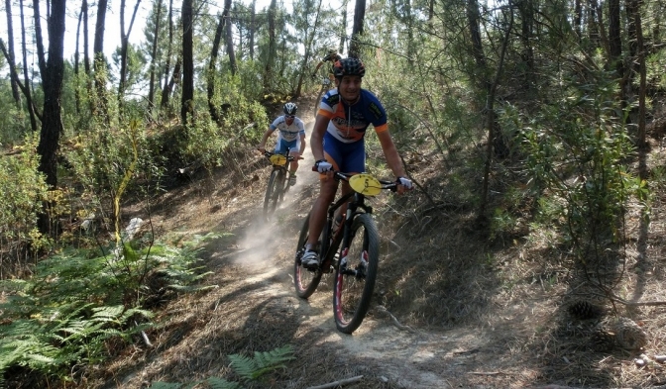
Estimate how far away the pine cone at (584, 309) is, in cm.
358.7
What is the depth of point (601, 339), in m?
3.27
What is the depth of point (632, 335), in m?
3.15
